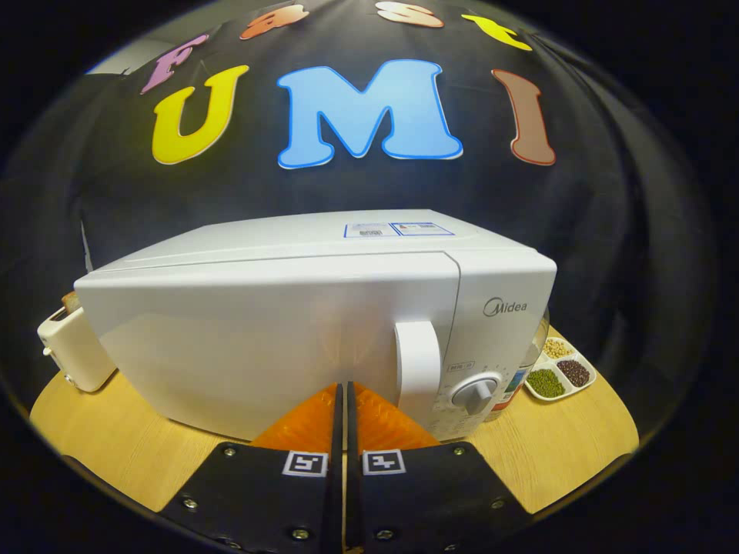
Locate a white microwave and estimate the distance from the camera (inches). (310, 323), 4.8 in
